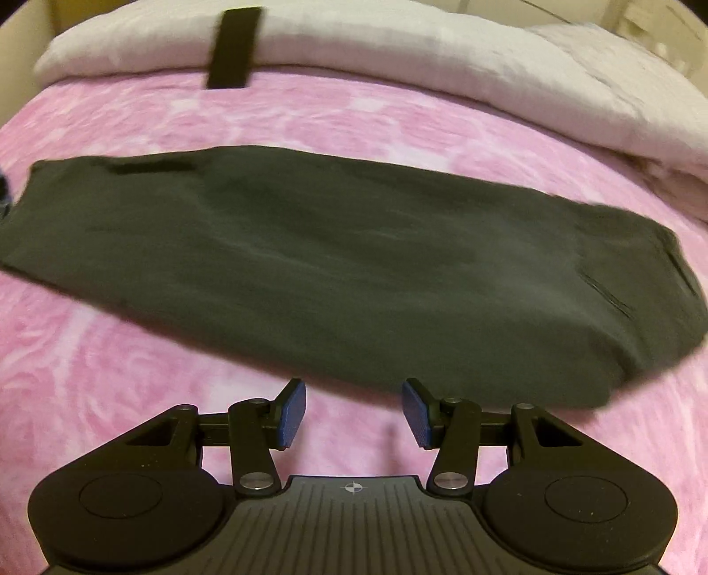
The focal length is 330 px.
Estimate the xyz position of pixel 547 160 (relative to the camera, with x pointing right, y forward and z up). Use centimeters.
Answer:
(31.1, 40.8, 22.8)

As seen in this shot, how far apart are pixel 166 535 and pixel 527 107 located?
63.0 centimetres

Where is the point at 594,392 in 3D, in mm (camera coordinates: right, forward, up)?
(198, 203, -69)

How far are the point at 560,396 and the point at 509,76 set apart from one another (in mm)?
483

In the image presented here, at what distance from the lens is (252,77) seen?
449 mm

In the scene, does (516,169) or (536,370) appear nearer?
(536,370)

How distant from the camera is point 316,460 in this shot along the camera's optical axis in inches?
7.41

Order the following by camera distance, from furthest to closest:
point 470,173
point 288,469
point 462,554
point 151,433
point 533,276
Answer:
point 470,173 > point 533,276 > point 288,469 > point 151,433 > point 462,554

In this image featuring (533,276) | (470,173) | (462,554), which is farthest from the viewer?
(470,173)

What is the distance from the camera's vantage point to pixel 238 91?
0.427 metres

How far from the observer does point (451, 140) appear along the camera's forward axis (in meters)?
0.398

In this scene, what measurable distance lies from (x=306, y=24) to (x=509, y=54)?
0.338 m

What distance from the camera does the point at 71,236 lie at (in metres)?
0.254

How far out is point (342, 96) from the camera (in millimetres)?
427

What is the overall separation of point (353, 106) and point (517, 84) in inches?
10.85

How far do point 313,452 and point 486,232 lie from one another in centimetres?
24.5

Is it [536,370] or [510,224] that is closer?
[536,370]

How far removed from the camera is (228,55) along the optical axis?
1.368ft

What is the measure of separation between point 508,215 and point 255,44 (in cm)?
50.4

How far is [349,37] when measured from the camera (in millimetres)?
396

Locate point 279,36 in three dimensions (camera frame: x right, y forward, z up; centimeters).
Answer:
(-11.8, 41.1, 46.3)

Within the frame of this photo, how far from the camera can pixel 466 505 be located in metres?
0.050
